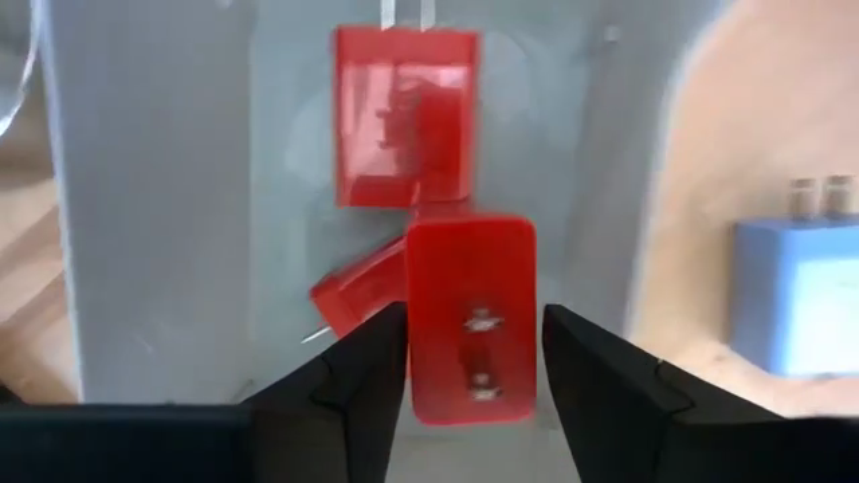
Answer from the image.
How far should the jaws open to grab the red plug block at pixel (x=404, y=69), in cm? 4.3
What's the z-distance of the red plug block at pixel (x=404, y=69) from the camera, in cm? 13.0
